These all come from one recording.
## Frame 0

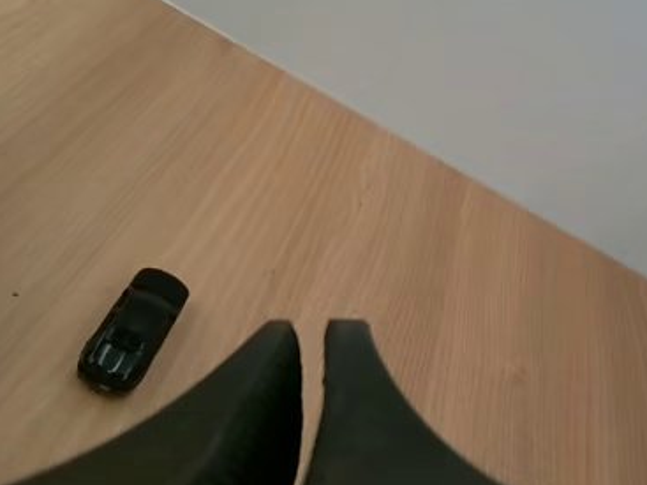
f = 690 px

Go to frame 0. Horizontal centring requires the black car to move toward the right.
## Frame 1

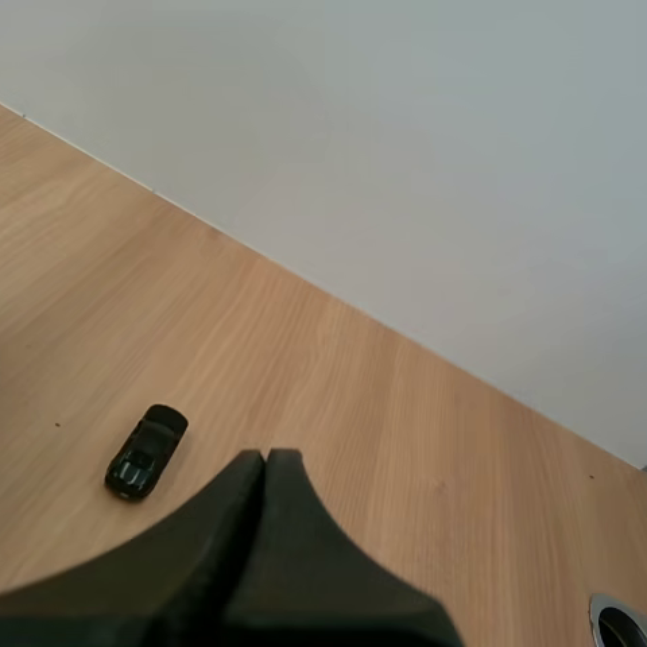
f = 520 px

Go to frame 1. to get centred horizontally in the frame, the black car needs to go right.
